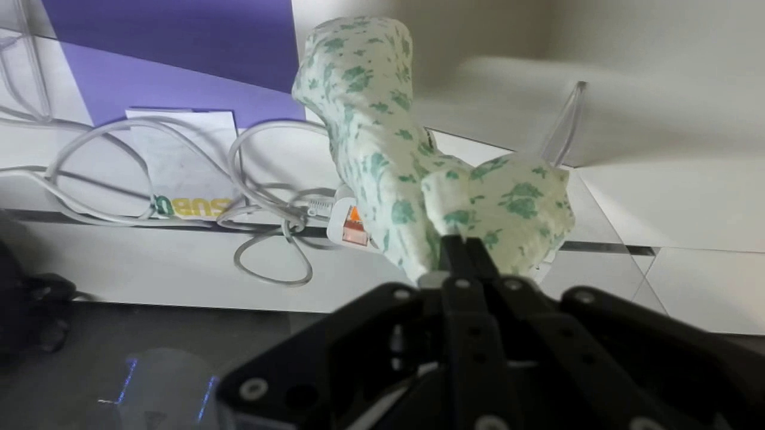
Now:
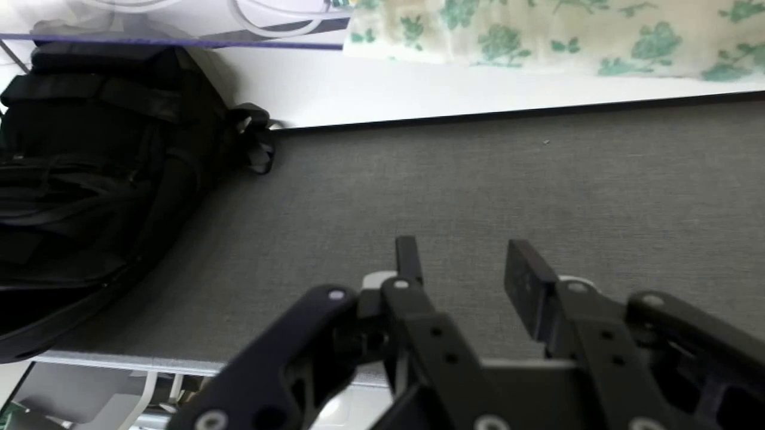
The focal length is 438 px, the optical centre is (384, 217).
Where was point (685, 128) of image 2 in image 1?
hidden
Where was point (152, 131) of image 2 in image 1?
out of view
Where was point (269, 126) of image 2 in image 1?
[73, 298]
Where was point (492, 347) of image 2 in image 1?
out of view
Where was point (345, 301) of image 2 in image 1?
on the gripper
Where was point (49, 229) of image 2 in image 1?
out of view
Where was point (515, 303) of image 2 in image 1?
on the gripper
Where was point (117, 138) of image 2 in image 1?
out of view
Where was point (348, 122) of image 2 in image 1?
[165, 303]
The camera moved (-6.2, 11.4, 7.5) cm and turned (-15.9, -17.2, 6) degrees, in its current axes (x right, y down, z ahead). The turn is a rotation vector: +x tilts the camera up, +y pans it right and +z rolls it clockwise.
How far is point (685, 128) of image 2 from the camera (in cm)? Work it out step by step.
Match in image 1: hidden, so can't triangulate
Depth ≈ 59.7 cm
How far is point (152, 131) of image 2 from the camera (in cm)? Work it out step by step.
Match in image 1: out of view, so can't triangulate
Depth ≈ 61.8 cm
